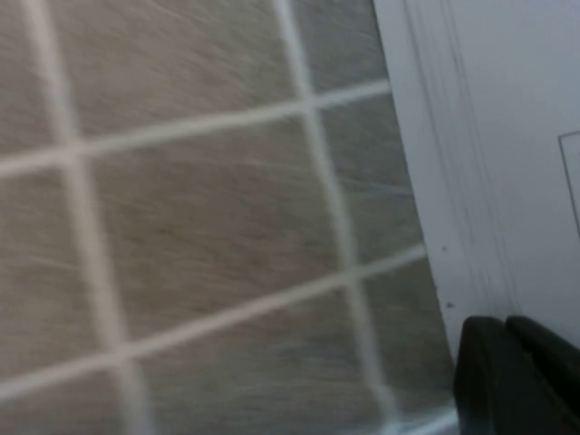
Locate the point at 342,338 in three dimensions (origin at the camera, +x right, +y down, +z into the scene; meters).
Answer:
(0.012, 0.025, 0.122)

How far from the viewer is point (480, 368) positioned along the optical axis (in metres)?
0.10

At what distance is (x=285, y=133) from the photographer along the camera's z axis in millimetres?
124

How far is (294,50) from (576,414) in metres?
0.09

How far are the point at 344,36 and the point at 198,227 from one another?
0.186 ft

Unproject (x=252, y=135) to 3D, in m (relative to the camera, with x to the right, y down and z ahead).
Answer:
(-0.008, -0.020, 0.122)

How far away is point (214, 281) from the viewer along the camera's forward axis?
0.385 feet

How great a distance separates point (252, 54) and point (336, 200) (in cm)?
3.8

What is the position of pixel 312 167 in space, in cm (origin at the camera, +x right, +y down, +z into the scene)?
(0.6, -1.3, 12.5)

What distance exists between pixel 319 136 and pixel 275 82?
16 millimetres

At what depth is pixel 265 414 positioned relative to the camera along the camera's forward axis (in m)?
0.12

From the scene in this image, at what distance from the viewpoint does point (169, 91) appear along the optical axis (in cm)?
12.0

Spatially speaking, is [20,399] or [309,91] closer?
[20,399]

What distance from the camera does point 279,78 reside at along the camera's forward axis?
12.5 centimetres

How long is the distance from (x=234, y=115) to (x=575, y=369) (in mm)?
82

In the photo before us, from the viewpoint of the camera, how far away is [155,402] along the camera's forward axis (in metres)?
0.11

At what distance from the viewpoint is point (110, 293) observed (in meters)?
0.11

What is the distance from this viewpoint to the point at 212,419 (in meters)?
0.11

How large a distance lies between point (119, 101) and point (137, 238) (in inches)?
1.17
